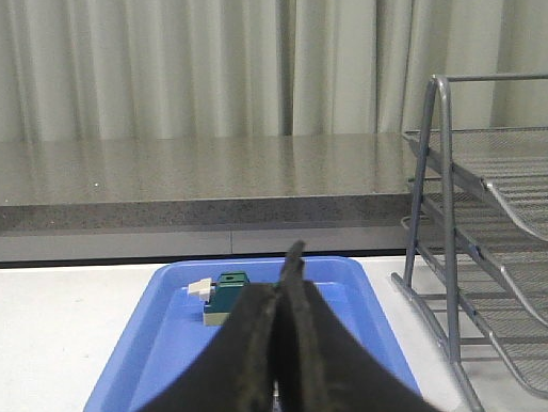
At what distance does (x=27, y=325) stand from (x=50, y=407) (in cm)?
17.0

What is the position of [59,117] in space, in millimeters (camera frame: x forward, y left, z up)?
(1316, 538, 221)

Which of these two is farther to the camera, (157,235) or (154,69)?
(154,69)

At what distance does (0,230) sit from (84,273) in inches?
5.44

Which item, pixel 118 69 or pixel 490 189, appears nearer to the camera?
pixel 490 189

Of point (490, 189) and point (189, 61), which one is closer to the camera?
point (490, 189)

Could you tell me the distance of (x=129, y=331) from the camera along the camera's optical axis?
1.705 ft

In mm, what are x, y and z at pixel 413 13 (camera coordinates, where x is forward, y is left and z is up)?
(1251, -334, 462)

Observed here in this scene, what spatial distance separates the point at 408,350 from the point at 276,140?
797 millimetres

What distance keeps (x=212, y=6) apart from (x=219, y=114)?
252 millimetres

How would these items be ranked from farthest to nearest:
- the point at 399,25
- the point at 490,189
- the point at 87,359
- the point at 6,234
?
the point at 399,25
the point at 6,234
the point at 87,359
the point at 490,189

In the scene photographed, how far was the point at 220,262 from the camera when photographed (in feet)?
2.240

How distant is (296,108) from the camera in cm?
130.9

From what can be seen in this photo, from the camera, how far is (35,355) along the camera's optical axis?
1.775 ft

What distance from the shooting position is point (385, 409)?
7.0cm

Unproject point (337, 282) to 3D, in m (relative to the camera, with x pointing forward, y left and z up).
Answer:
(0.670, -0.081, -0.097)

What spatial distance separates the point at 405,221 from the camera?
0.696 meters

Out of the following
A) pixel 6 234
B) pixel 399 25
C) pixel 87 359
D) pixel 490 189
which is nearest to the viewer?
pixel 490 189

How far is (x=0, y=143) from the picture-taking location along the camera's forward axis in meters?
1.300

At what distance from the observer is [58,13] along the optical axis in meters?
1.261

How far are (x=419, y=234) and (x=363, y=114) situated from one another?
737 millimetres

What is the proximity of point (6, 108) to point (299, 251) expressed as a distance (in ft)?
4.455

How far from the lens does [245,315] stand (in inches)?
4.06
